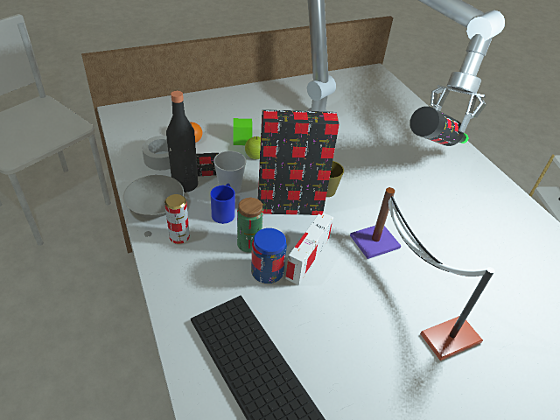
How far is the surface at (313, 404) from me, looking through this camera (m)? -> The distance between the camera and the surface at (313, 404) comes out to 0.955 metres.
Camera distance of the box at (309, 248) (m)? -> The distance between the camera and the box at (309, 248) comes out to 1.149 metres.
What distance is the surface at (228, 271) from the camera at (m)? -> The depth of the surface at (228, 271) is 1.195 metres.
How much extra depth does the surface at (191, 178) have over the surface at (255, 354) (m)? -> The distance from the camera to the surface at (191, 178) minus the distance to the surface at (255, 354) comes out to 0.346 metres.
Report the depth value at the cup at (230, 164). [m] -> The cup at (230, 164) lies at roughly 1.406 metres from the camera.
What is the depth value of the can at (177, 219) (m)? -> From where the picture was taken, the can at (177, 219) is about 1.180 metres away.
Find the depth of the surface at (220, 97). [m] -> The z-distance from the camera to the surface at (220, 97) is 1.774 metres.
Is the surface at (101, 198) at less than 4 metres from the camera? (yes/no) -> Yes.
